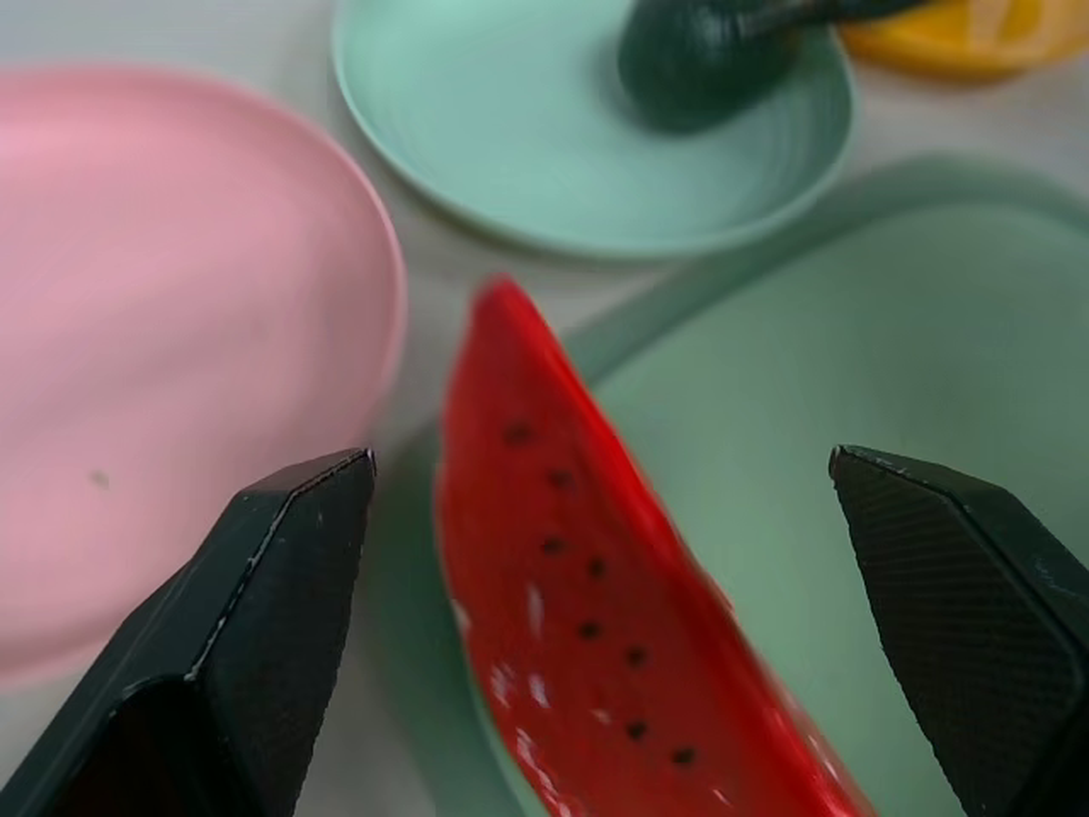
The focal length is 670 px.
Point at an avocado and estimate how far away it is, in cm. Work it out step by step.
Position in the image: (693, 67)
Endpoints: (618, 66), (790, 66)
Apparent size = 790 - 618 = 172 px
Physical size ≈ 6.2 cm
Depth = focal length × physical size / apparent size = 670 × 6.2 / 172 = 24.2 cm
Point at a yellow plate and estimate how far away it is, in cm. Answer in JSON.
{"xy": [955, 38], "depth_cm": 29.1}
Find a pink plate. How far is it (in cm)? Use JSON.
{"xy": [201, 271], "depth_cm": 21.2}
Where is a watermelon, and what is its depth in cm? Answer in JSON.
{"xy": [550, 634], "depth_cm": 12.8}
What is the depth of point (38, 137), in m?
0.220
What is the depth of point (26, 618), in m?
0.159
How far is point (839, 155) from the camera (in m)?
0.239
